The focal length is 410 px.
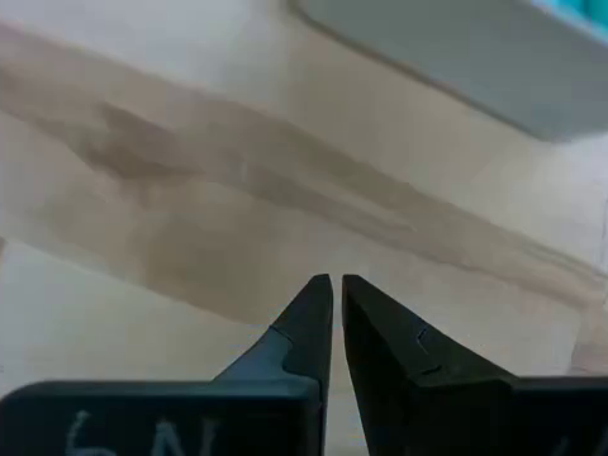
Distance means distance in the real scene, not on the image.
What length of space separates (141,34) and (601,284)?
0.169 m

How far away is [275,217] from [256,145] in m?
0.022

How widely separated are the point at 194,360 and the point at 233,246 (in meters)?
0.034

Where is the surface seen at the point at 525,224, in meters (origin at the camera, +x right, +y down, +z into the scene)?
(0.073, -0.001, 0.136)

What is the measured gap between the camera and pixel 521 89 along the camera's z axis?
0.111 metres

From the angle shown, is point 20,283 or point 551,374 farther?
point 551,374

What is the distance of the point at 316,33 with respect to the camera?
0.421ft

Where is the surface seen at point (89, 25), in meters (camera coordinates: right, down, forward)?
(-0.062, -0.059, 0.118)

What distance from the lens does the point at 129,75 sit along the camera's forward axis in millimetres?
119

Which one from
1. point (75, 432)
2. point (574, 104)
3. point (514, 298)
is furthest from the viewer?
point (514, 298)

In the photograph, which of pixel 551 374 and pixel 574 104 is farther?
pixel 551 374

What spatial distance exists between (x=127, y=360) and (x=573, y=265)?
0.472ft

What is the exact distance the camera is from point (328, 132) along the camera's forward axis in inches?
5.01

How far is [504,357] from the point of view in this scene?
13.2 cm

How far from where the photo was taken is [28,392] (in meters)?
0.034

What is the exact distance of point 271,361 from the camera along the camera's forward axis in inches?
2.44

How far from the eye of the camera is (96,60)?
11.8 centimetres

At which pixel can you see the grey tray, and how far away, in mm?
(511, 63), 102 mm
